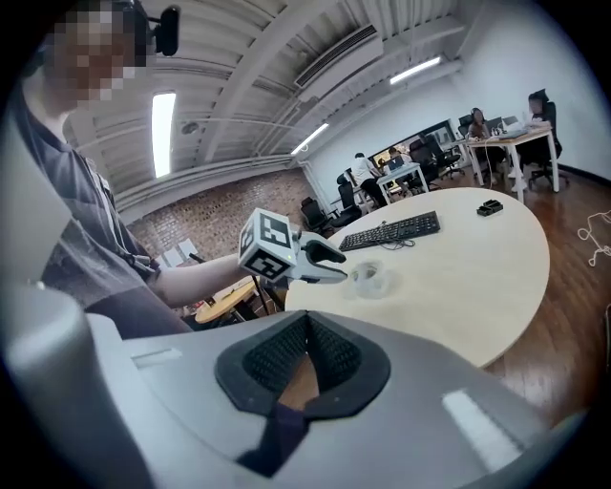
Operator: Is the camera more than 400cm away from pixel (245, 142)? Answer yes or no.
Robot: No
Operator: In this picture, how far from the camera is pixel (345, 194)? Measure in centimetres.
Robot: Estimated at 246.2cm.
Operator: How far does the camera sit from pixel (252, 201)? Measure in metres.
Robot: Its depth is about 3.049m.
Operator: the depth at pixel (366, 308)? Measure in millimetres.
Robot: Estimated at 314mm.
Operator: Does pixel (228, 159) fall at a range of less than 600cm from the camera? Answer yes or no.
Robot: Yes
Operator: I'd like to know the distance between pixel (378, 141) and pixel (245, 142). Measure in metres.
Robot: Best guess: 3.264m.
